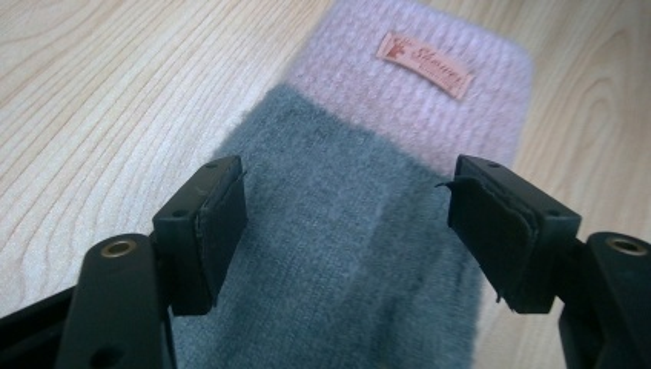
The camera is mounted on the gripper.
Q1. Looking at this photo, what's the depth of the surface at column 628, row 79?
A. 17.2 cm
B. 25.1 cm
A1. A

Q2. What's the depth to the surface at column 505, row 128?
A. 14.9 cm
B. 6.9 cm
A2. A

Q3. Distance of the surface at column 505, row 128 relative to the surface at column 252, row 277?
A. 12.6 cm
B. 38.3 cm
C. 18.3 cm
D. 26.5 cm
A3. A

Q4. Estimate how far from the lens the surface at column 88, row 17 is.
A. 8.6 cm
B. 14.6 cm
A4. B

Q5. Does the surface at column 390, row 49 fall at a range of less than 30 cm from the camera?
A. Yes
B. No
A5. A

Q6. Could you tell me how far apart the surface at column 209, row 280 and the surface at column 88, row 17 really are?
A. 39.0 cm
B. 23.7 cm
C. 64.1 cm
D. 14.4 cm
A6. D

